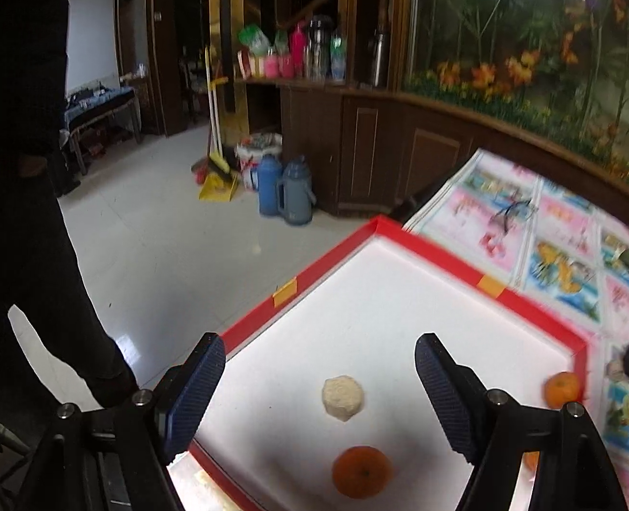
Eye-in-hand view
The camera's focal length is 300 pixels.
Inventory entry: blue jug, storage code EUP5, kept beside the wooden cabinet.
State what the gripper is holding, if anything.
The gripper is not holding anything; its jaws are open and empty.
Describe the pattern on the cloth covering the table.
Colourful picture panels in pink, blue and white
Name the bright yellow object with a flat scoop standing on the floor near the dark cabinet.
It looks like a yellow dustpan.
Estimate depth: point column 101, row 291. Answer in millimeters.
around 1250 mm
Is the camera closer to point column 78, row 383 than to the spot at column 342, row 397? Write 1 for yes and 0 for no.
0
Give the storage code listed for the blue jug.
The storage code for the blue jug is EUP5.
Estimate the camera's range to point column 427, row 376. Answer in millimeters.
around 95 mm
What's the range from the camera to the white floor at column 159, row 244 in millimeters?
around 1539 mm
